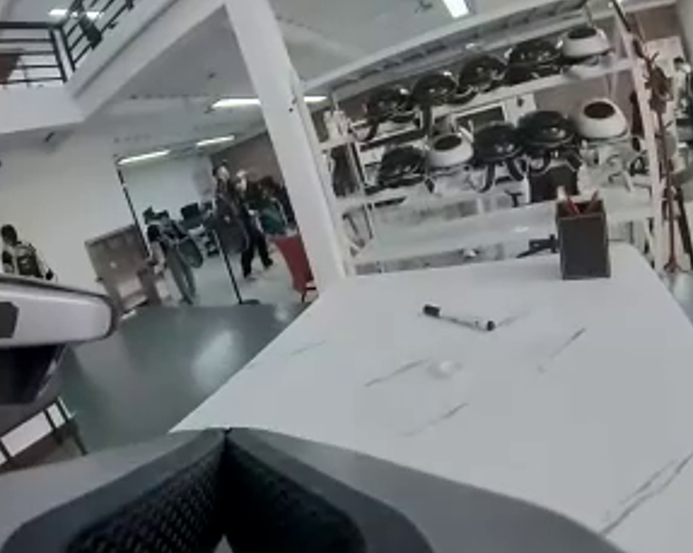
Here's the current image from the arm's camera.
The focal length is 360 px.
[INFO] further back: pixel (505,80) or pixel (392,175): pixel (392,175)
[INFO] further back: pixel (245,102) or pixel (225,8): pixel (245,102)
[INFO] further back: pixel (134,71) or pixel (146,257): pixel (146,257)
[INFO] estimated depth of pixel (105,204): 14 feet
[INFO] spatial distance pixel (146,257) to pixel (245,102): 9 feet
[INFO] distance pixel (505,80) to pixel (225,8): 6 feet
